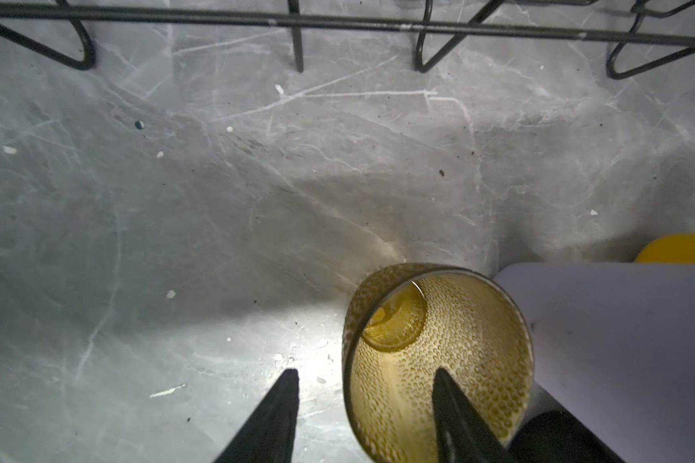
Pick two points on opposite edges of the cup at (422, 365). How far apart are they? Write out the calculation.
Physical span ~ 7.1 cm
Endpoints: (342, 365), (533, 365)
Span in the image = 533 - 342 = 191 px
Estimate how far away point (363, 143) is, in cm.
16.9
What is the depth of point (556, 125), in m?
0.193
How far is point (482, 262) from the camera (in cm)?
18.5
